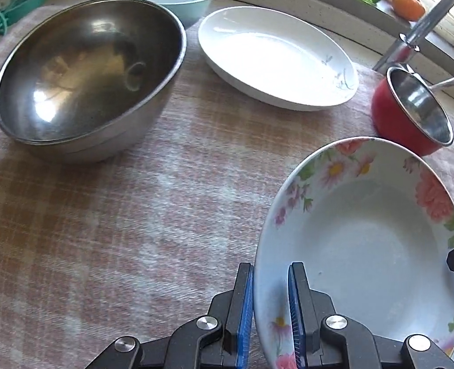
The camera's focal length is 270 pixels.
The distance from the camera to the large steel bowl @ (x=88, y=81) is 18.2 cm.
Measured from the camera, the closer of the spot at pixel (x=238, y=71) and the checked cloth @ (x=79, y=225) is the checked cloth @ (x=79, y=225).
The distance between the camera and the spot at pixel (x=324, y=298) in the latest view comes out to 8.8 cm.
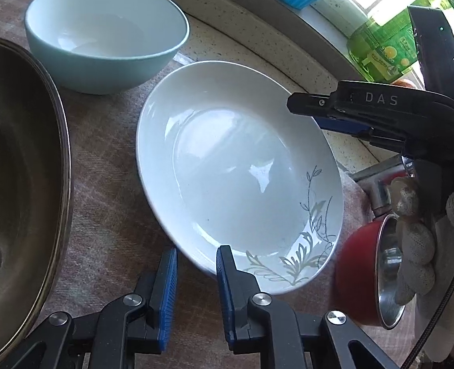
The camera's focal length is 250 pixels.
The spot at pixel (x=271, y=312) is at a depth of 7.0 cm.
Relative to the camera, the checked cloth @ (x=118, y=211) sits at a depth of 13.7 cm.
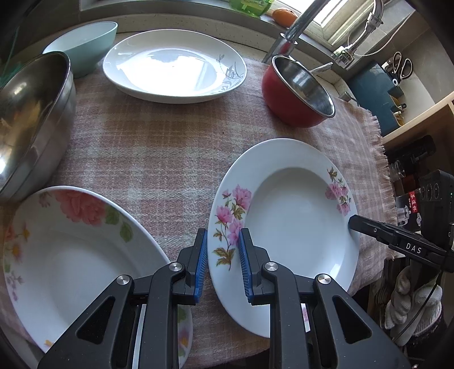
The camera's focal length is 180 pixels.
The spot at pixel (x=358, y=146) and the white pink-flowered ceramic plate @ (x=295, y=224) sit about 30.1 cm from each other.
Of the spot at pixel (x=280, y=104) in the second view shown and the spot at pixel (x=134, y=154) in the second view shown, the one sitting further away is the spot at pixel (x=280, y=104) in the second view shown.
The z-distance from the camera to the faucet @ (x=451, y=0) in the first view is 19.5 cm.
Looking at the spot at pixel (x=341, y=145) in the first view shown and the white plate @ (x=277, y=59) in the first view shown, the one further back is the white plate @ (x=277, y=59) in the first view shown.
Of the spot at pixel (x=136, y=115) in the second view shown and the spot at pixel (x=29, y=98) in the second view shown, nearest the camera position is the spot at pixel (x=29, y=98) in the second view shown.
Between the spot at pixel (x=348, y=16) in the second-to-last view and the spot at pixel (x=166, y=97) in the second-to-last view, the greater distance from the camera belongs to the spot at pixel (x=348, y=16) in the second-to-last view.
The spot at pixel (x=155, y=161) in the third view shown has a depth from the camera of 14.7 cm.
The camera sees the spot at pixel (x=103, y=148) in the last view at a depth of 13.2 cm.
